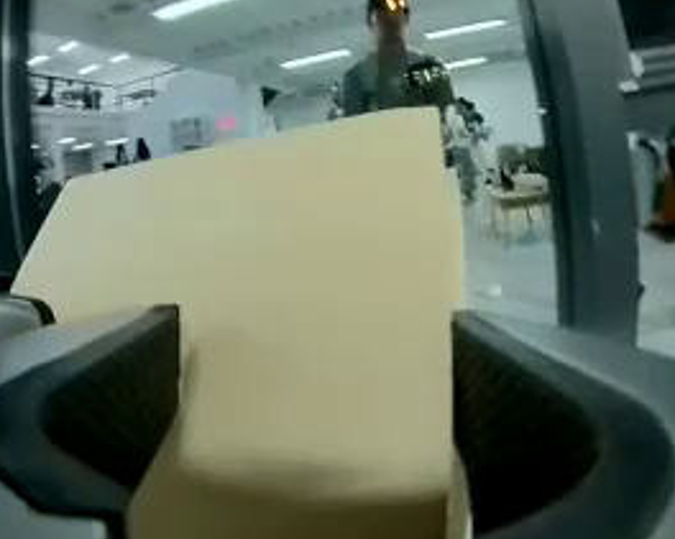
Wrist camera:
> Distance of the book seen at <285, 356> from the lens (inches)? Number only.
3.8
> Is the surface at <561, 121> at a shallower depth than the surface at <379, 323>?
Nope
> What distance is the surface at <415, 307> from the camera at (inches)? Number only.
3.6
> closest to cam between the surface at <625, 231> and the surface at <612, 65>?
surface at <612, 65>
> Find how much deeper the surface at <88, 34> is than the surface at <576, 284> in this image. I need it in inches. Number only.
96.9
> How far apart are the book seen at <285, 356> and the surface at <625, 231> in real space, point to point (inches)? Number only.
24.9
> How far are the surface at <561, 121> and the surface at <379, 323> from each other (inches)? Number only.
26.6
